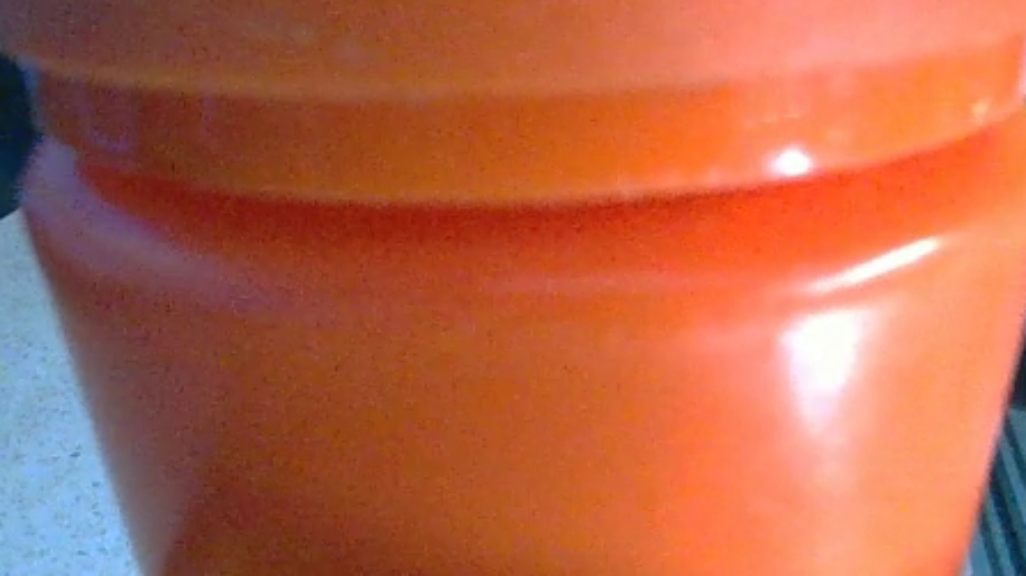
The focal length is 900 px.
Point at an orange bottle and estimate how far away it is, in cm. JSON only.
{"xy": [542, 189], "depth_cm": 4.2}
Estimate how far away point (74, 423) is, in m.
0.502
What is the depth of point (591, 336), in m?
0.042
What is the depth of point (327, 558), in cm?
4.7
